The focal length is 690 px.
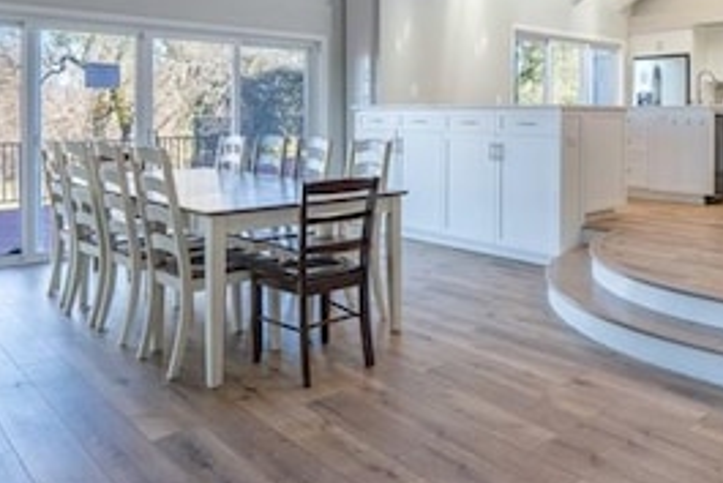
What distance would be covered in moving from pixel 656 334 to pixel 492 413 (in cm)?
92

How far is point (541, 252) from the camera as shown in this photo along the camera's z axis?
5.07 m

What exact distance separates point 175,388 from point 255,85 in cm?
404

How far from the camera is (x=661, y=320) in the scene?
3.34 metres

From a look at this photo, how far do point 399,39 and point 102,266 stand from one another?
3.82 metres

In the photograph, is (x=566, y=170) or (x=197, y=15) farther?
(x=197, y=15)

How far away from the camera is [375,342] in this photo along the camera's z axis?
3769 mm

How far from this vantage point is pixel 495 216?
17.6ft

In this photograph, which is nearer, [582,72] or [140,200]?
[140,200]

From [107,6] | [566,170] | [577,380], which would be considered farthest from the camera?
[107,6]

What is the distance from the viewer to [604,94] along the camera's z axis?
9.50 meters

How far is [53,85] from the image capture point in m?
5.75

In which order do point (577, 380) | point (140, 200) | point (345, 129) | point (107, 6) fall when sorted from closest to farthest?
point (577, 380)
point (140, 200)
point (107, 6)
point (345, 129)

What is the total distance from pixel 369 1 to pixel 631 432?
512cm

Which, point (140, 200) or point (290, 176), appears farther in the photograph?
point (290, 176)

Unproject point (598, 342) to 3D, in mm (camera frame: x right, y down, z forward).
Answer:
(1234, 501, 3529)

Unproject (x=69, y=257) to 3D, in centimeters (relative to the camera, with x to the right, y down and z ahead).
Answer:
(-171, 4, 463)

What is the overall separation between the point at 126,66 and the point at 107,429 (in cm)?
390

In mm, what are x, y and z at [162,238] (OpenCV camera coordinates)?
(-937, -53, 3655)

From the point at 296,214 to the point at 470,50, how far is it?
474cm

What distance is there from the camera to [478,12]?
24.5 ft

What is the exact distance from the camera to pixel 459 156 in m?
5.62

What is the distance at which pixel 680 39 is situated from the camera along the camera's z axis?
875 centimetres
